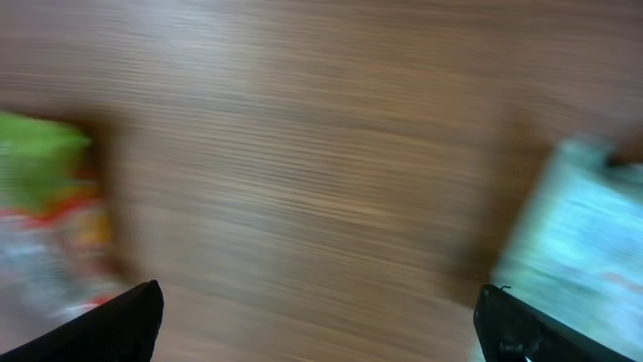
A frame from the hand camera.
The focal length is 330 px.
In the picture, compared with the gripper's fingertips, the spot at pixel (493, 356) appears lower.
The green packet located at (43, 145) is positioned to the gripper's left.
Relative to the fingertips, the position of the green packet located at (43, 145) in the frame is higher.
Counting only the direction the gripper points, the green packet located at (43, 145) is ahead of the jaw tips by 10.4 cm.
